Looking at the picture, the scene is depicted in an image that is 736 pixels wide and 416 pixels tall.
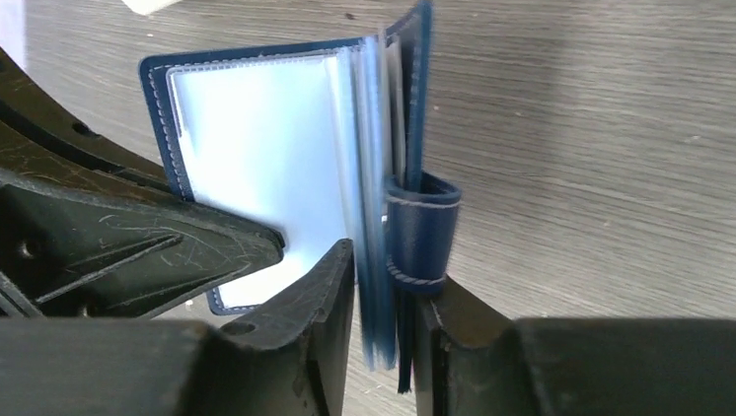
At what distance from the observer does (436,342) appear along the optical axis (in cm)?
6.2

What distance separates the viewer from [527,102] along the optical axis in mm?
202

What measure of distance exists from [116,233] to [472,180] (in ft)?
0.53

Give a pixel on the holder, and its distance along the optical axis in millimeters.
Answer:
(264,173), 150 millimeters

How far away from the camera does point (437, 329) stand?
0.07 m

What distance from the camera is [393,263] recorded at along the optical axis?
0.321 ft

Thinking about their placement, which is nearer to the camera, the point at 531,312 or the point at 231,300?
the point at 231,300

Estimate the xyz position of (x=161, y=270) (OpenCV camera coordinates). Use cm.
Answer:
(-7.4, 2.3, 15.7)

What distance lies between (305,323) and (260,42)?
261 millimetres

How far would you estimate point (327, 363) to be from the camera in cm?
7.6

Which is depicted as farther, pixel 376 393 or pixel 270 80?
pixel 376 393

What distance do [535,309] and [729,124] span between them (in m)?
0.12

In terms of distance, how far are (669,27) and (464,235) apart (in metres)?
0.13

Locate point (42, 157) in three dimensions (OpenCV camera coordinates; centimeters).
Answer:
(-10.1, -1.6, 13.6)

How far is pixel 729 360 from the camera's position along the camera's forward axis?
3.2 cm

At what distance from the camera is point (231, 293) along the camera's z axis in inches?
6.74

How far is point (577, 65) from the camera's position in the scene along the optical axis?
188mm
